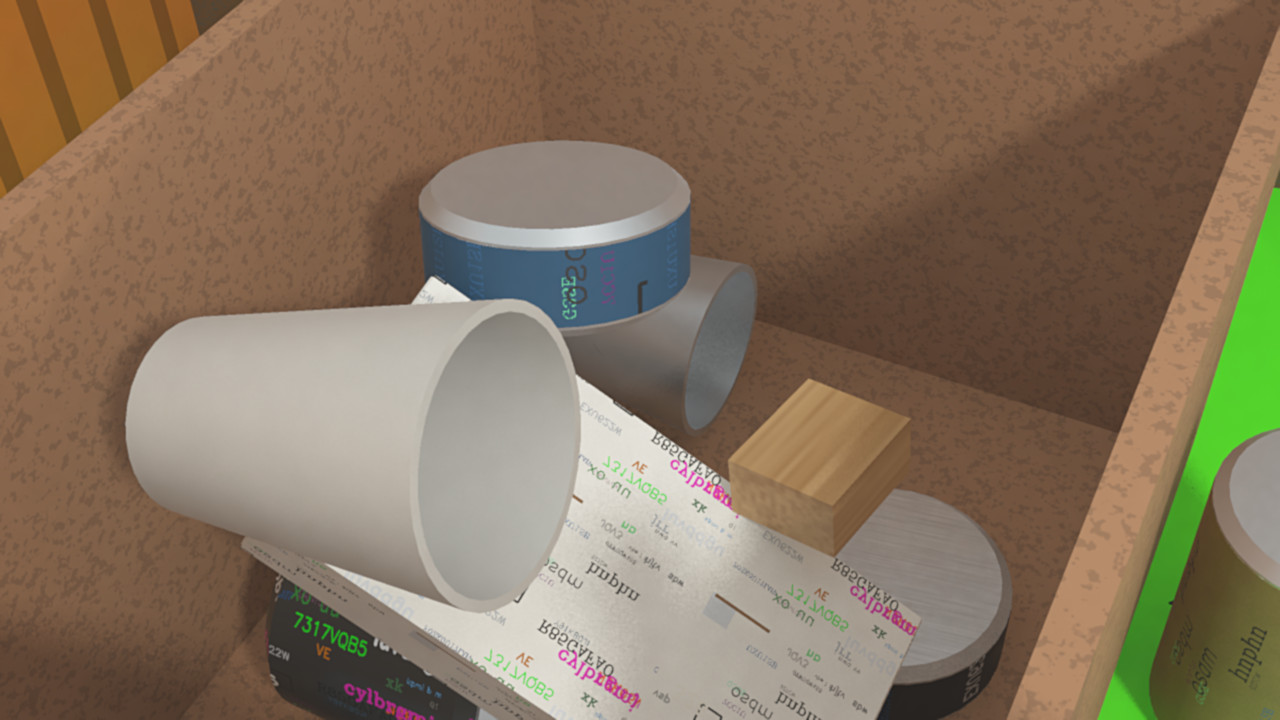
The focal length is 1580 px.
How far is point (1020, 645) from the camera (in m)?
0.570
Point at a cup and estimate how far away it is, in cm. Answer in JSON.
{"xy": [348, 436], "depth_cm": 35.6}
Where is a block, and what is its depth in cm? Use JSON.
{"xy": [820, 466], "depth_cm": 45.7}
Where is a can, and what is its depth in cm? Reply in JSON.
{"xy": [561, 231], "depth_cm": 46.0}
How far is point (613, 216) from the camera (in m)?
0.468
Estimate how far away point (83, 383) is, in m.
0.459
